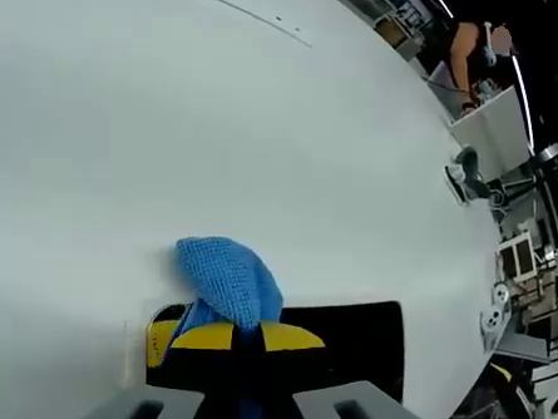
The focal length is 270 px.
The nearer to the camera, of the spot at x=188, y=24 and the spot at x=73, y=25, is the spot at x=73, y=25.
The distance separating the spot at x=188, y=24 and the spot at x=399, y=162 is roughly 33.5 cm.
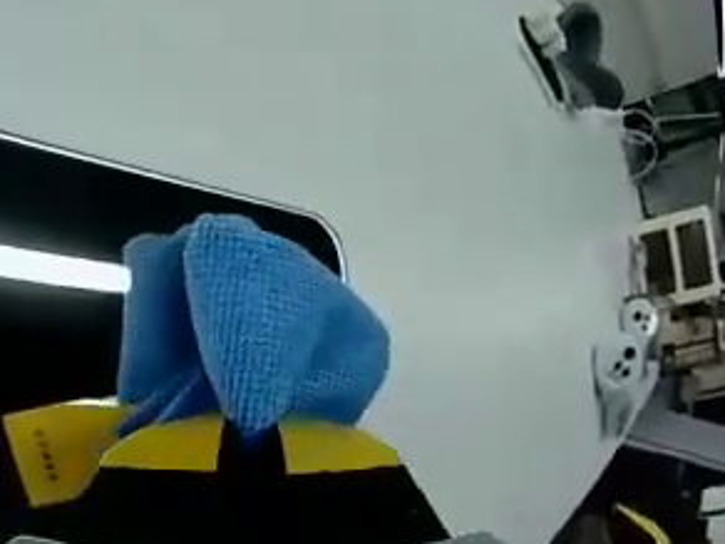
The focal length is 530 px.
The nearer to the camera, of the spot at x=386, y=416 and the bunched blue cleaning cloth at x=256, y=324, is the bunched blue cleaning cloth at x=256, y=324.
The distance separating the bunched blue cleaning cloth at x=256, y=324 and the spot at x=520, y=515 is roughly 30.2 cm.
